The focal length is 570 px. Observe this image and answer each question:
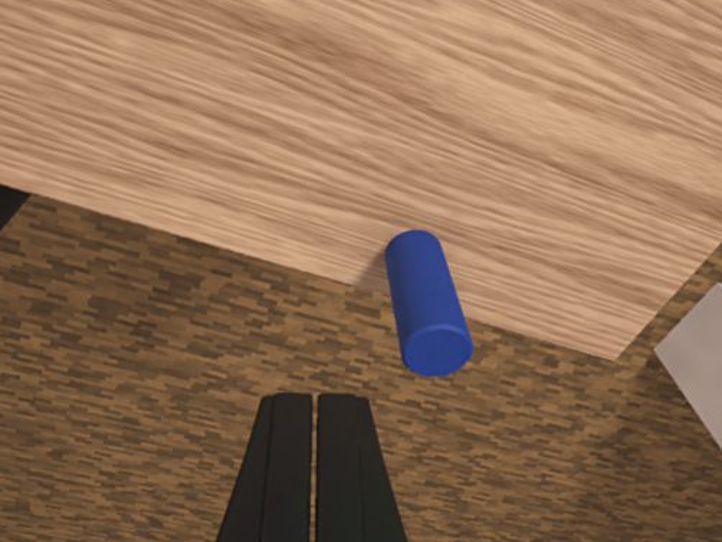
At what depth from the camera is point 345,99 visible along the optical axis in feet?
0.58

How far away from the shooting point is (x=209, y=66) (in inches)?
6.58

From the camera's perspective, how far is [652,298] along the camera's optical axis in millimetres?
232

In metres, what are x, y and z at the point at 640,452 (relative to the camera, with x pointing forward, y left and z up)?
(1.708, -0.807, -0.523)

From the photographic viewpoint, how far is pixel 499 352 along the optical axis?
4.714 feet

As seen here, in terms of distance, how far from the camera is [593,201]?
204 mm

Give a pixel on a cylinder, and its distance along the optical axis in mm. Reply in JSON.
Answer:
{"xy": [426, 305], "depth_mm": 171}

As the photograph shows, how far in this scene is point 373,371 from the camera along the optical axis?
4.755 ft

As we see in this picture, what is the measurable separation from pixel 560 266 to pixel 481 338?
1.22m

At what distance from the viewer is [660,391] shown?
1557mm

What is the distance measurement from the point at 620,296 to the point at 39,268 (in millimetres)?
1255

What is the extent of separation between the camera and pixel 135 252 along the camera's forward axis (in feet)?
3.92

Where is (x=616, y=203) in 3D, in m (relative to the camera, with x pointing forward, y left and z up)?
(0.205, -0.089, 0.024)
